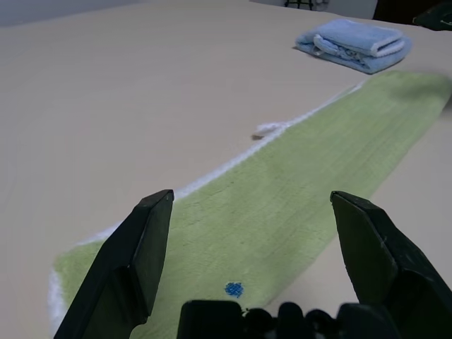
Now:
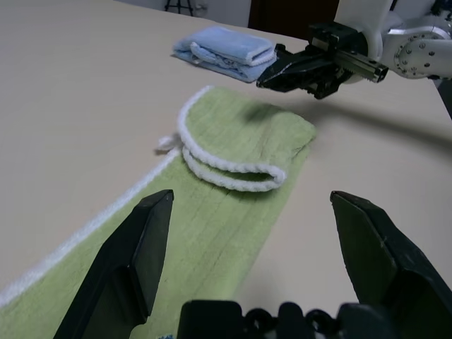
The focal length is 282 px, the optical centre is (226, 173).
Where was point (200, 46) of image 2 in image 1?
[324, 38]
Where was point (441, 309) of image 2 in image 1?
on the gripper
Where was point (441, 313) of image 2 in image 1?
on the gripper
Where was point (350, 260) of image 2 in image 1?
on the gripper
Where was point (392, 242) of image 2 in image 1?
on the gripper
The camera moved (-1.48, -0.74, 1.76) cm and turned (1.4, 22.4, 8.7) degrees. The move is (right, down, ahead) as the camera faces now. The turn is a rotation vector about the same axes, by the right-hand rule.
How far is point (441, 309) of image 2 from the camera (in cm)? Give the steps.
Same point in image 1: it moves with the camera, so can't triangulate
Depth: about 6.2 cm
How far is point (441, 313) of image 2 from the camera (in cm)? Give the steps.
Same point in image 1: it moves with the camera, so can't triangulate
Depth: about 6.2 cm
